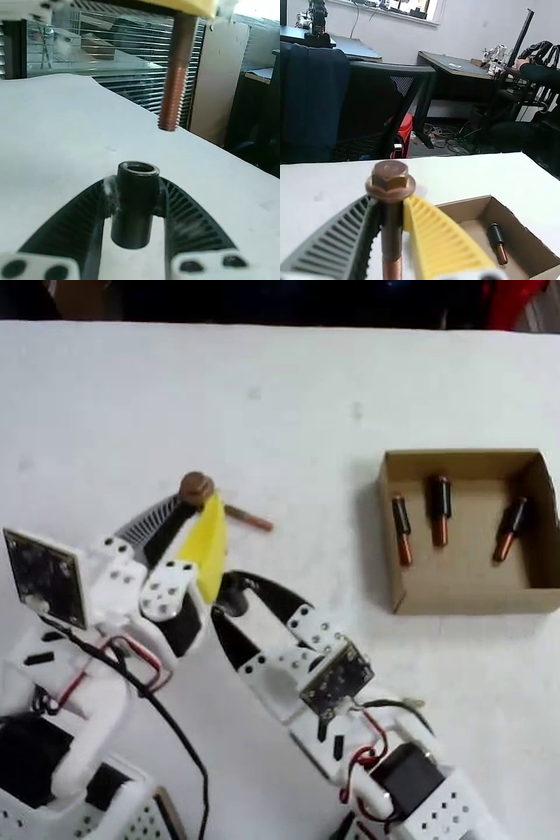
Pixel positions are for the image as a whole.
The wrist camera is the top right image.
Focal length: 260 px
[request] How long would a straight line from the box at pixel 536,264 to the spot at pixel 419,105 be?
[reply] 317 cm.
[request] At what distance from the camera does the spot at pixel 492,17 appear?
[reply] 327 cm.
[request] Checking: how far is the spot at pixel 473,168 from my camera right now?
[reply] 69 cm.
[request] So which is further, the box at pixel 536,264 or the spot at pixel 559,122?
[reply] The spot at pixel 559,122.
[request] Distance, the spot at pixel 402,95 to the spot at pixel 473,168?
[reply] 32 cm.
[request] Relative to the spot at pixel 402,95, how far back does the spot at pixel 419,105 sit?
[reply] 271 cm.
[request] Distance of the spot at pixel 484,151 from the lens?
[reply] 263 cm.
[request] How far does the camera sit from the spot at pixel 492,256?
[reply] 45 cm.
